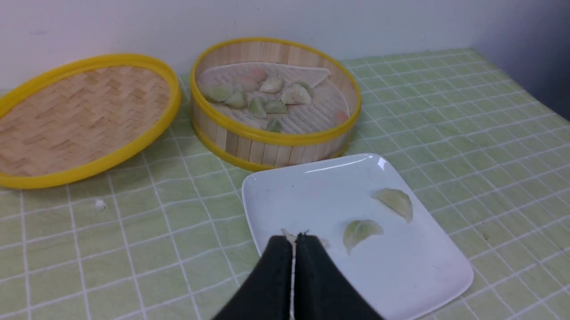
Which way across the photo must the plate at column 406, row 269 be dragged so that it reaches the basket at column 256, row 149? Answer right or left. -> Left
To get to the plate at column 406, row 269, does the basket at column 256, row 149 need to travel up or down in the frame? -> Down
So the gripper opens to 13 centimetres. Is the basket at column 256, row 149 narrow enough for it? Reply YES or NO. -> NO
